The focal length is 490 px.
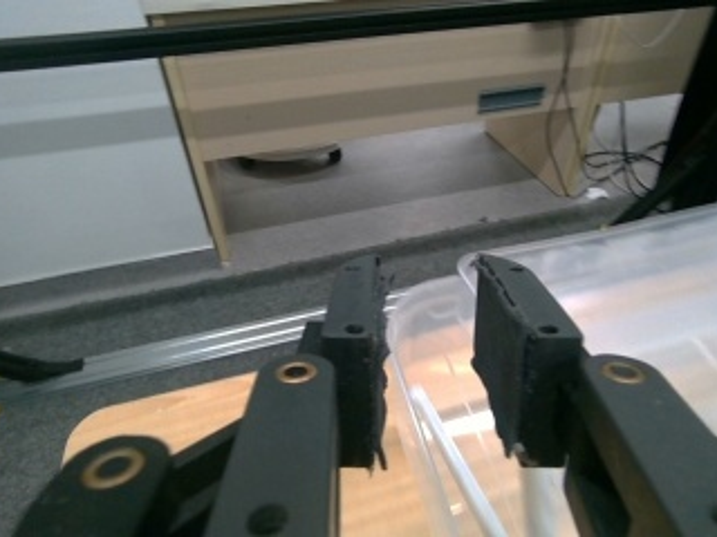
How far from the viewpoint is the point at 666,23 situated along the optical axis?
1.378 metres

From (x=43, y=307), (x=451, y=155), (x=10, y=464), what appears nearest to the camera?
(x=10, y=464)

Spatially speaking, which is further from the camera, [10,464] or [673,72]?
[673,72]

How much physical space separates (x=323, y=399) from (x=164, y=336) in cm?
128.0

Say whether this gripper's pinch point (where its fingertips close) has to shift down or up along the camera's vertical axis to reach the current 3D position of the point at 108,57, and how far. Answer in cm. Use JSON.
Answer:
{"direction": "up", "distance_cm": 33.9}

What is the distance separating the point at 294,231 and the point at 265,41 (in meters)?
0.790

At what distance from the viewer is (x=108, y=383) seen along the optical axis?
44.34 inches

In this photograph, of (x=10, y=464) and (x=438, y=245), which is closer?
(x=10, y=464)

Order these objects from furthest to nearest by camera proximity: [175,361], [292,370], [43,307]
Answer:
[43,307], [175,361], [292,370]

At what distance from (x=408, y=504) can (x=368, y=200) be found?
1.433 metres

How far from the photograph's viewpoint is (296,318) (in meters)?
1.248

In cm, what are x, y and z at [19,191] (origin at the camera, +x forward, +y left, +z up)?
(116.1, 79.1, 18.0)

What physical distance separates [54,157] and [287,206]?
70.3 centimetres

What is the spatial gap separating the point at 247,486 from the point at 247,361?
1157mm

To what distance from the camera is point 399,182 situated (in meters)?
1.766

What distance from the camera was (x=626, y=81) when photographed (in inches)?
57.80

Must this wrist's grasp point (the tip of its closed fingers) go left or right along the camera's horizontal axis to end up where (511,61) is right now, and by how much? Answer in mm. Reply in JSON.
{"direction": "right", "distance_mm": 415}

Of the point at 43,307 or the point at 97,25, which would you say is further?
the point at 43,307

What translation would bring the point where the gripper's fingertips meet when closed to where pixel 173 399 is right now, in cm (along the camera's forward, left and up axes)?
(26.2, 15.5, -9.3)

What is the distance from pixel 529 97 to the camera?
142.1 cm

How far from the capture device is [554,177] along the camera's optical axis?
5.476 ft

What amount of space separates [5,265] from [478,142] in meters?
1.650

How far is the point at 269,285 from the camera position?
4.505 ft

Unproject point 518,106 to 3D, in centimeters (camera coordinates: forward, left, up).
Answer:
(143.1, -48.0, 48.6)

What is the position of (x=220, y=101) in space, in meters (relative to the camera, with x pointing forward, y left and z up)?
(1.196, 0.334, 0.406)

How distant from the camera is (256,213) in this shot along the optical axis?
5.401 ft

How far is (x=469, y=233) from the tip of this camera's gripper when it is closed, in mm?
1449
